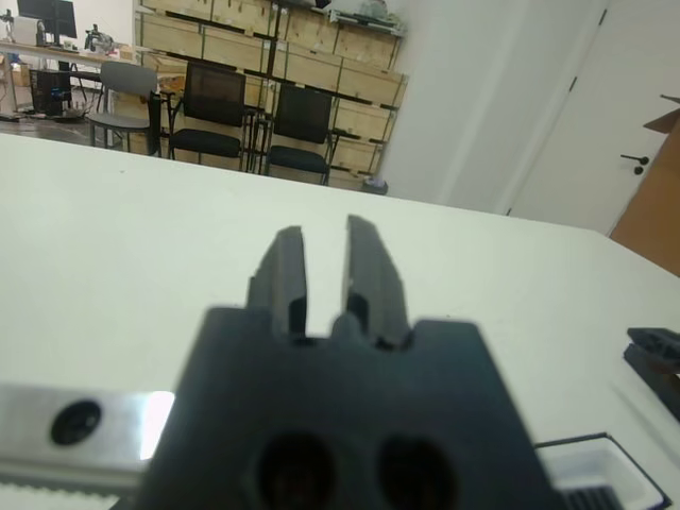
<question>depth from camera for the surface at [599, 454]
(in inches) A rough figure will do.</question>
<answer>7 inches</answer>
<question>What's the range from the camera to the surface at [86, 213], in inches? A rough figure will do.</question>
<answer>14 inches</answer>
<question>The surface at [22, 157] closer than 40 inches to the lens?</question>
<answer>yes</answer>
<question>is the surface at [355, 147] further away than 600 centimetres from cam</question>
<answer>no</answer>
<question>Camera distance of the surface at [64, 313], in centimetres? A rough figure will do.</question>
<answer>22 centimetres</answer>
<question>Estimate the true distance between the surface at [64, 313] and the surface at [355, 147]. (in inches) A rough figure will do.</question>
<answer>94 inches</answer>
